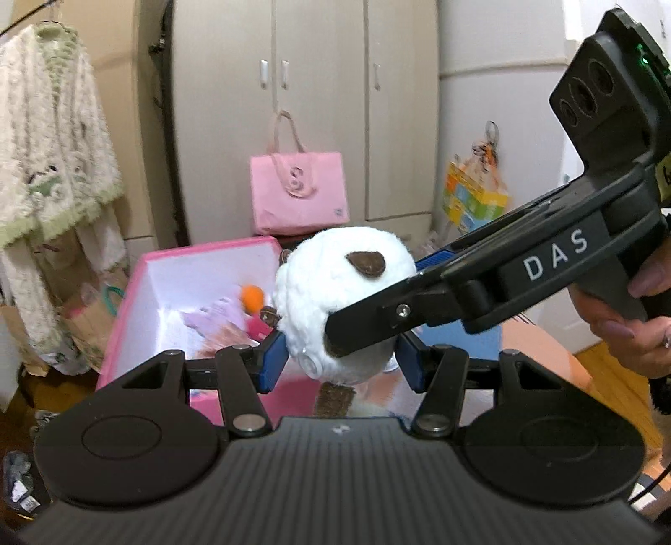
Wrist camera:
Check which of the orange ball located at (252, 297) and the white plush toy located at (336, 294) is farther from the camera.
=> The orange ball
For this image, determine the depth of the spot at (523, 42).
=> 68.3 cm
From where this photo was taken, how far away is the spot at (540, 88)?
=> 68.6 cm
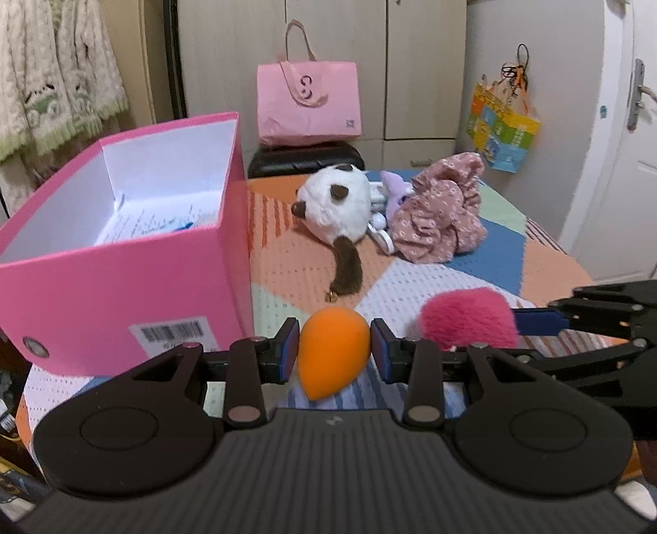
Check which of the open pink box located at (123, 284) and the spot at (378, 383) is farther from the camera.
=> The spot at (378, 383)
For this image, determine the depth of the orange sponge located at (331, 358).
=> 14.4 cm
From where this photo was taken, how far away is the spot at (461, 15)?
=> 83.1 cm
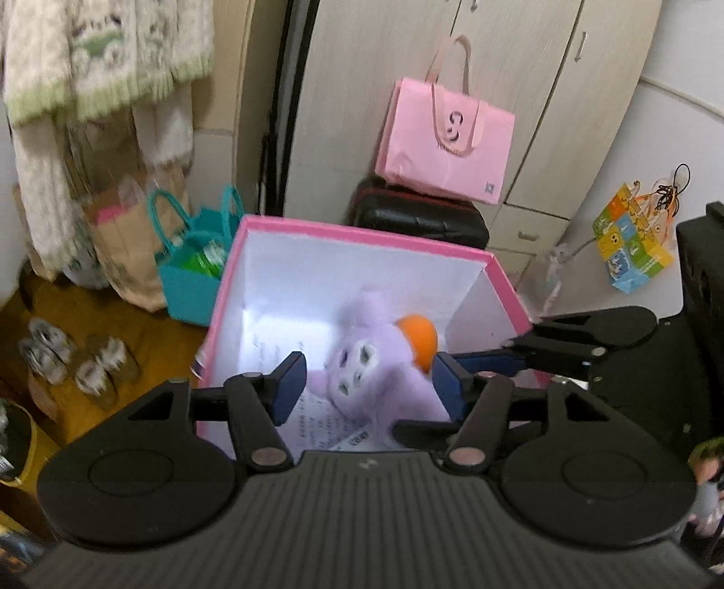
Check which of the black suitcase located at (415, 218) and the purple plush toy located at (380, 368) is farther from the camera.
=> The black suitcase
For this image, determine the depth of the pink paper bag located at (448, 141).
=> 74.8 cm
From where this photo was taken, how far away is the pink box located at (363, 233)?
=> 24.5 cm
